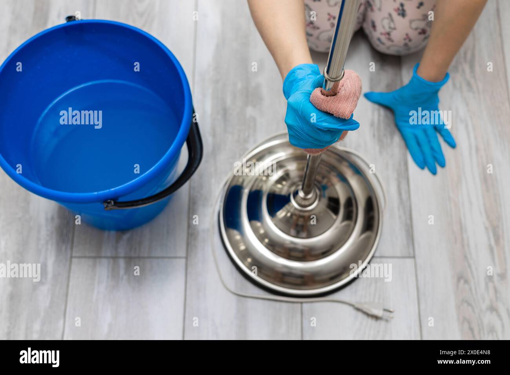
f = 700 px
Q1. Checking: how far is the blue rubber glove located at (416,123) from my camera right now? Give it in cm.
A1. 129.8 centimeters.

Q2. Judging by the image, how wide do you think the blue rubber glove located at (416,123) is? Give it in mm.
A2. 82 millimeters.

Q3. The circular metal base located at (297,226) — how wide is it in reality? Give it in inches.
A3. 11.2 inches.

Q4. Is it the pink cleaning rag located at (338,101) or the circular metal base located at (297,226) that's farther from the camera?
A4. The circular metal base.

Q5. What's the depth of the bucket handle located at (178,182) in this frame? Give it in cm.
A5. 107.4 centimeters.

